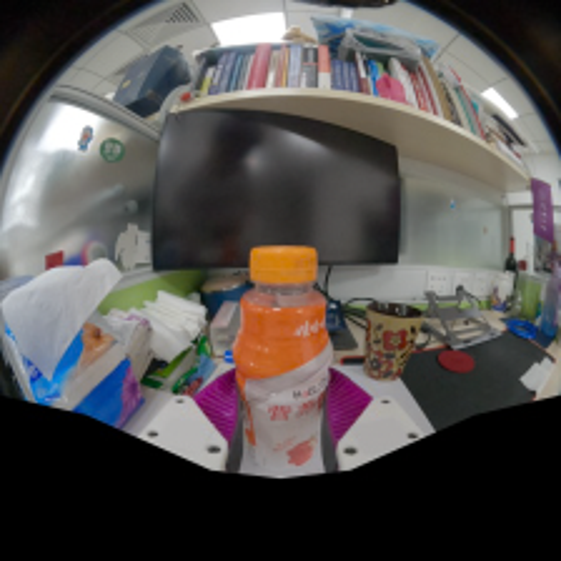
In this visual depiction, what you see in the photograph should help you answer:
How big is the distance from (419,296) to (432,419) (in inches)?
18.21

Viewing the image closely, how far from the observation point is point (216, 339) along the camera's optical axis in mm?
360

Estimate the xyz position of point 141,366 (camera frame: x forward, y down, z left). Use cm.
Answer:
(21.9, 11.2, 17.9)

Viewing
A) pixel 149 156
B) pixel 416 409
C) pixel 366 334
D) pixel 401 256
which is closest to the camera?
pixel 416 409

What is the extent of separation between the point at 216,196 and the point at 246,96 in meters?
0.211

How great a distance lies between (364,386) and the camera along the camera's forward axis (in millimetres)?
263

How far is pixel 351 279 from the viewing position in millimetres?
568

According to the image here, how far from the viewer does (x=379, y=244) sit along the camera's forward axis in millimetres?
478

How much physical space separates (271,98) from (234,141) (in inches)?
4.50

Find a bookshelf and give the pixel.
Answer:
[351,76]

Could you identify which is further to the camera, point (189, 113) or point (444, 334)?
point (444, 334)

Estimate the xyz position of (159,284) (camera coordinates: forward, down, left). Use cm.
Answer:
(38.1, 1.0, 24.1)

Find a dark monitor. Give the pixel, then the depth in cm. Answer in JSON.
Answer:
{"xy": [276, 189], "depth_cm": 39.5}

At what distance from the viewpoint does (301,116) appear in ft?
1.207

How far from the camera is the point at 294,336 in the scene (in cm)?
9.7

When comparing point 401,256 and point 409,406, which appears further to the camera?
point 401,256

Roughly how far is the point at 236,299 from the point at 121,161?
37.4 centimetres

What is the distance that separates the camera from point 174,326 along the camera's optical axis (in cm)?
29.4

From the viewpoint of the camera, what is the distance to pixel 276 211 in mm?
405

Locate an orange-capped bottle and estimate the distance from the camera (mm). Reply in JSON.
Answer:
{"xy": [281, 356], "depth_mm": 97}
